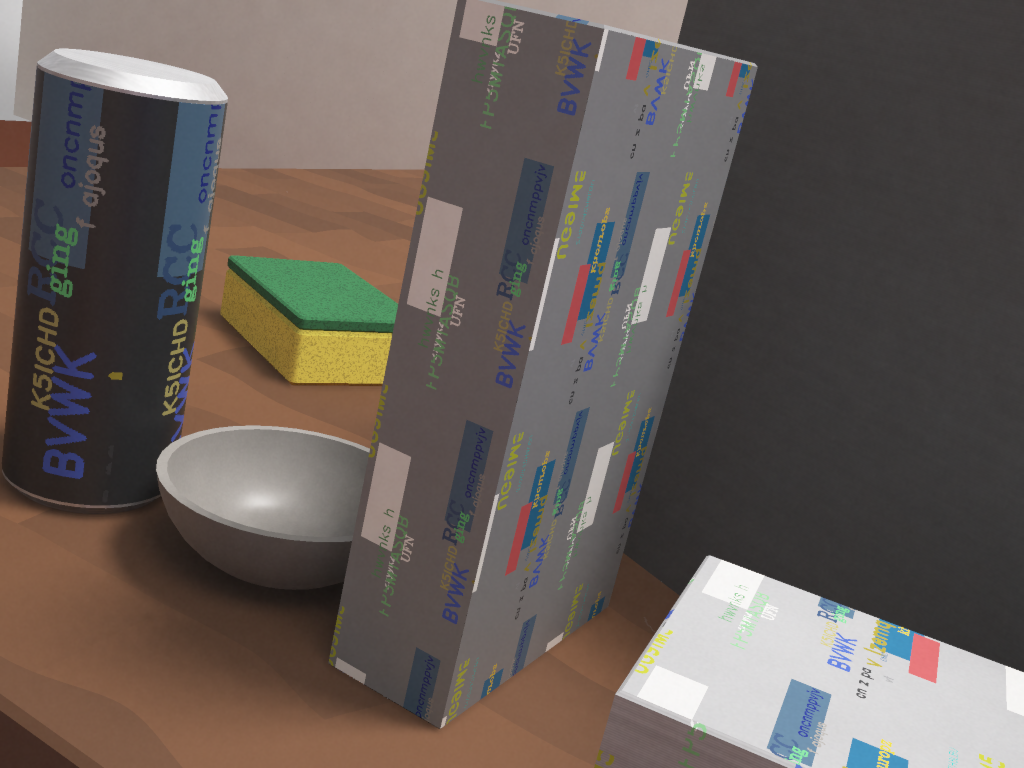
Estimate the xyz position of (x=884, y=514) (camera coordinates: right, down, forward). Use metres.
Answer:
(0.105, 0.037, 0.320)

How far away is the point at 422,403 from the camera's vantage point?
271mm

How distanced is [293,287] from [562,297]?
0.956 ft

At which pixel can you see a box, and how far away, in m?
(530, 345), 0.253 m

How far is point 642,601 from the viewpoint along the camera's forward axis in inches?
14.77

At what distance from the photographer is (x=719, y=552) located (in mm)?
370

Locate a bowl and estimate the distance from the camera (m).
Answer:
(267,498), 0.369 m

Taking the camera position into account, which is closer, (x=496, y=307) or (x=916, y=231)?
(x=496, y=307)

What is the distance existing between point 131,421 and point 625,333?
153mm

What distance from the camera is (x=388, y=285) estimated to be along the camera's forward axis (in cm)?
70.1

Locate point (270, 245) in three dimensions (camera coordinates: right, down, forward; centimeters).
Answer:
(-15.6, -9.0, 73.2)

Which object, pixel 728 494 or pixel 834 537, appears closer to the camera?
pixel 834 537

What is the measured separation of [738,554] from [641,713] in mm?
178

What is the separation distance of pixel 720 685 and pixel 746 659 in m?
0.013

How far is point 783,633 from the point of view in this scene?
0.746ft

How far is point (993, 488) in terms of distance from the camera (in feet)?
0.964

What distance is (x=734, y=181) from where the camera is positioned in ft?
1.194

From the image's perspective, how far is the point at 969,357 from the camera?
299 millimetres

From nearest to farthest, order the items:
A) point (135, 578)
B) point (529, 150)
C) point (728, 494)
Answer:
point (529, 150) < point (135, 578) < point (728, 494)
